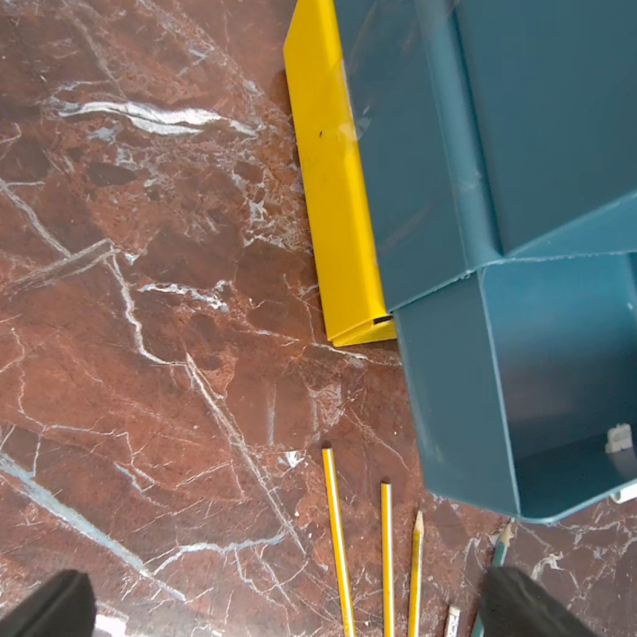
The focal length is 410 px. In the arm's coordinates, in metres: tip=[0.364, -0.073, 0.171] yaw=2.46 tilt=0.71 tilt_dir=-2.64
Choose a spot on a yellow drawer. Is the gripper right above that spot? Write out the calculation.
Yellow drawer: pixel (330, 218)
Spot straight below the gripper: (204, 496)
Error right in the image ≈ 0.067 m
Error up in the image ≈ 0.156 m
Image right, in the arm's axes = (cos(yaw), sin(yaw)) = (cos(2.46), sin(2.46)) = (-0.777, 0.630)
Image up, in the arm's axes = (-sin(yaw), cos(yaw)) = (-0.630, -0.777)
Move = error right × image right + error up × image up = 0.067 × (-0.777, 0.630) + 0.156 × (-0.630, -0.777) = (-0.150, -0.079) m
Goal = tip + move = (0.364, -0.073) + (-0.150, -0.079) = (0.214, -0.152) m
Length of the move = √((-0.150)² + (-0.079)²) = 0.170 m
Lined up (within 0.02 m)? 0.170 ≥ 0.02, so no
